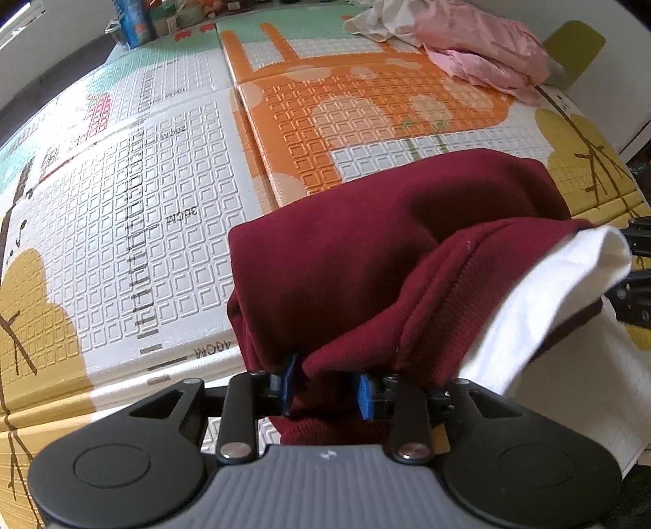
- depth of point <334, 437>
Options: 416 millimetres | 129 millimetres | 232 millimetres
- 129 millimetres
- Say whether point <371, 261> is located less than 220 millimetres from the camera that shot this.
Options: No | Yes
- Yes
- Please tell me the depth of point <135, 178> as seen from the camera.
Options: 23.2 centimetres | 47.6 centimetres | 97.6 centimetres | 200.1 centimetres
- 23.2 centimetres
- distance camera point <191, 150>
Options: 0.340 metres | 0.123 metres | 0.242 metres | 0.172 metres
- 0.242 metres
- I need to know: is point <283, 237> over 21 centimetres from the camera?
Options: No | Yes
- No
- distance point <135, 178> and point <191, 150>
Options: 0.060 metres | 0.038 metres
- 0.060 metres
